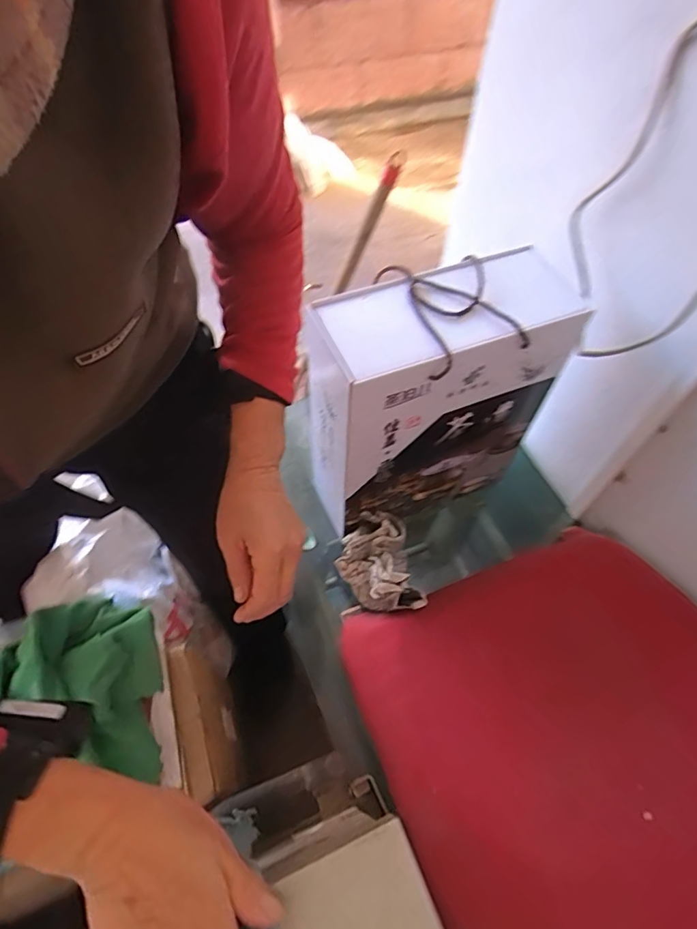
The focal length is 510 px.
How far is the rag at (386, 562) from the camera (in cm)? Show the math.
Edges: (364, 513), (395, 612)
Actual size ≈ 14.8 cm
Size in the image = sqrt((395 - 364)^2 + (612 - 513)^2) = 104 px
Depth = focal length * actual size / size in the image = 510 * 14.8 / 104 = 72.6 cm
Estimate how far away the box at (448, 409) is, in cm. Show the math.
Edges: (309, 402), (591, 314)
Actual size ≈ 41.1 cm
Size in the image = sqrt((591 - 309)^2 + (402 - 314)^2) = 295 px
Depth = focal length * actual size / size in the image = 510 * 41.1 / 295 = 71.1 cm
